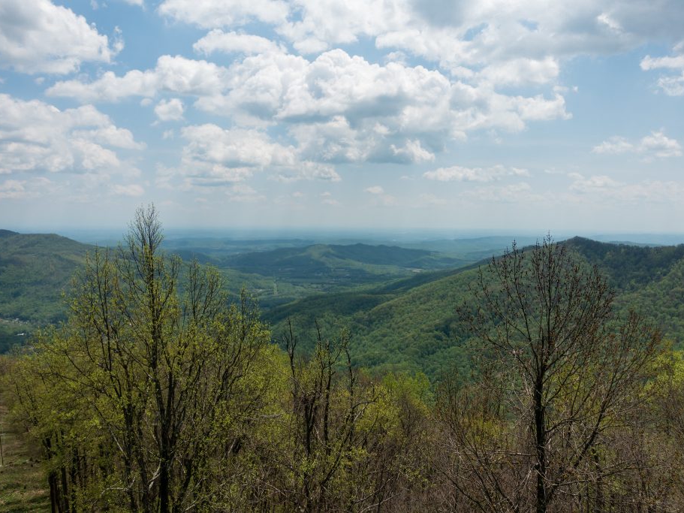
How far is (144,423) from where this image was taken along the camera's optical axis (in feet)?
52.9

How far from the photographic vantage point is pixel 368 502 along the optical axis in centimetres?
1933

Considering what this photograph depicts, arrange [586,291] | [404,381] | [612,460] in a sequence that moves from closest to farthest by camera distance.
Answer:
[586,291] < [612,460] < [404,381]

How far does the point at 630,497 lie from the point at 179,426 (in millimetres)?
16718

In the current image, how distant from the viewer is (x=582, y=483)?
10589 millimetres

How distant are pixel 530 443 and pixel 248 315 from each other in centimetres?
1616

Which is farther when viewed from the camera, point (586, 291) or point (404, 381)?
point (404, 381)

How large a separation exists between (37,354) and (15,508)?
16635 mm

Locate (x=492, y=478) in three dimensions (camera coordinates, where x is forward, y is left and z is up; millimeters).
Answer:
(11599, -4587, -6738)

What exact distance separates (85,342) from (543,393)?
18.4m

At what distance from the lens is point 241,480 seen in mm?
16606

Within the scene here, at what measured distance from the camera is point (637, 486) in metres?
11.7

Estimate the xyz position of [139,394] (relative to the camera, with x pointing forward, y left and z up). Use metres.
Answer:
(15.96, 8.27, -5.67)

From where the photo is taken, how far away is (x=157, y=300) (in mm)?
15910

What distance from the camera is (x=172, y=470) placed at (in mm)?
17085

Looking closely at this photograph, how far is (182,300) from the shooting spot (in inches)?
742

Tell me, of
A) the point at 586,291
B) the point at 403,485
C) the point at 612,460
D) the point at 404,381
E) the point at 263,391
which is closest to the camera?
the point at 586,291

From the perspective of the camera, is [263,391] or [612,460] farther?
[263,391]

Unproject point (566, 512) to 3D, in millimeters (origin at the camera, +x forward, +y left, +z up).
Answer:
(11322, -6688, -7636)

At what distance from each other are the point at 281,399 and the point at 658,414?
2385cm

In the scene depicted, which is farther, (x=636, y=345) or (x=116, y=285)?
(x=116, y=285)

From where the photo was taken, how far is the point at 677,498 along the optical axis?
1401 cm

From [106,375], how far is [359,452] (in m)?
11.1
